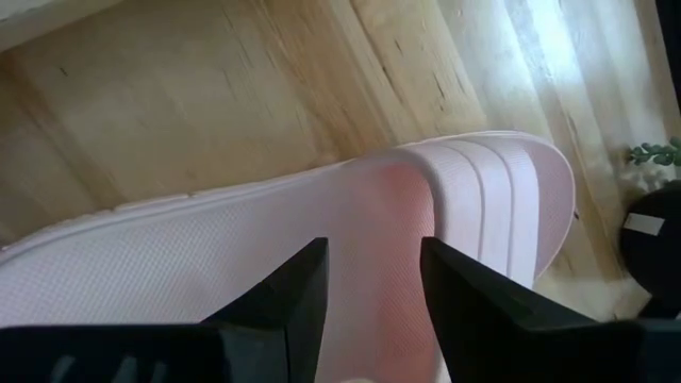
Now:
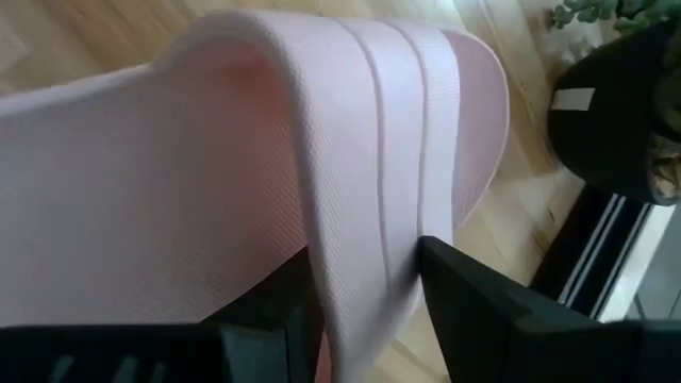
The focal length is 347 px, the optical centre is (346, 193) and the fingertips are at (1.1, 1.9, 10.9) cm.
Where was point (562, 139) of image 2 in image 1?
[632, 256]
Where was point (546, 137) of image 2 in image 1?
[618, 252]
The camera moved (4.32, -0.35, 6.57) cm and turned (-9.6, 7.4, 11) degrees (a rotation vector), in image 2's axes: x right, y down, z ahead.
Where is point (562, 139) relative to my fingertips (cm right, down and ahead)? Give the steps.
Match in image 1: (632, 256)
Lens distortion: small
Without the rotation = (632, 256) rotated by (9.6, -7.4, -11) degrees = (564, 148)
Parallax in y = 148 - 139 = 9 px, too small to triangulate
Estimated depth ≈ 22.3 cm
Right of the camera = (x - centre x) * depth / focal length = (562 - 346) * 22.3 / 347 = 13.9 cm
Down from the camera = (y - centre y) * depth / focal length = (139 - 193) * 22.3 / 347 = -3.5 cm
Offset = (right, down, depth) - fingertips = (13.9, -3.5, 22.3) - (1.1, 1.9, 10.9) = (12.8, -5.4, 11.4) cm
Between the fingers? no
